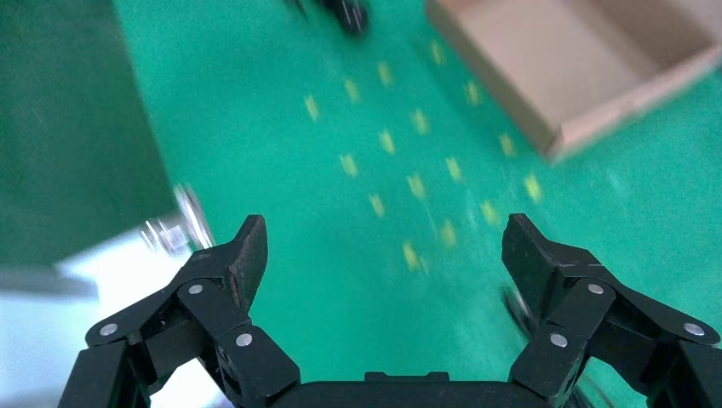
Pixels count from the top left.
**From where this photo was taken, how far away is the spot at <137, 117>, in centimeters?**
42.4 cm

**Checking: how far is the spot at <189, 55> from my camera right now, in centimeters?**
43.5 cm

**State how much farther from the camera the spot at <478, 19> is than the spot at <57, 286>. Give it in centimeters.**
9.1 cm

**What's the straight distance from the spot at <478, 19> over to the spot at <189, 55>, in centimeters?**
34.6 cm

